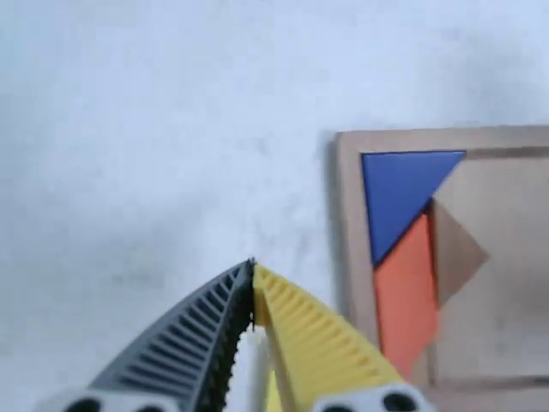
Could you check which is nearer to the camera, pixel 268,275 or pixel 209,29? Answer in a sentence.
From the camera's viewpoint, the closer of pixel 268,275 and pixel 209,29 is pixel 268,275.
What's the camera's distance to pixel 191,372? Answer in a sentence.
The camera is separated from pixel 191,372 by 8.2 cm.
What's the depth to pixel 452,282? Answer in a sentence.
Relative to the camera, pixel 452,282 sits at a depth of 17.0 cm.
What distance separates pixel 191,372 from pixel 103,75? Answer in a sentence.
Measured point to point, pixel 191,372 and pixel 103,75 are 14.5 cm apart.
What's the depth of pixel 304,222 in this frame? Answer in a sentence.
The camera is separated from pixel 304,222 by 17.1 cm.
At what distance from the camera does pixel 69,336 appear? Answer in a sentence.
Seen from the camera, pixel 69,336 lies at a depth of 16.0 cm.
